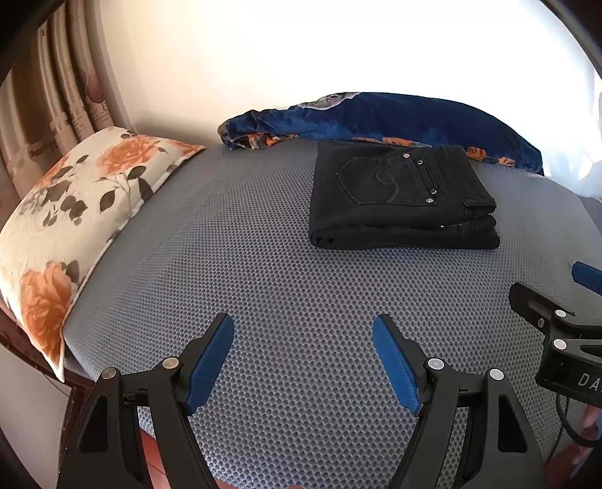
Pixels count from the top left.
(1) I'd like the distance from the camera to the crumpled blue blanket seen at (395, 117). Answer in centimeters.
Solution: 36.7
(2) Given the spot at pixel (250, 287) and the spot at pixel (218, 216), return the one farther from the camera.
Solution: spot at pixel (218, 216)
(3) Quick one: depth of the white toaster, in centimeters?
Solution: Not visible
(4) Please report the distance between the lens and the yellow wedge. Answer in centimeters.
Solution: Can't see any yellow wedge
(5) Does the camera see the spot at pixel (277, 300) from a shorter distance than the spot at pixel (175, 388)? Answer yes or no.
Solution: No
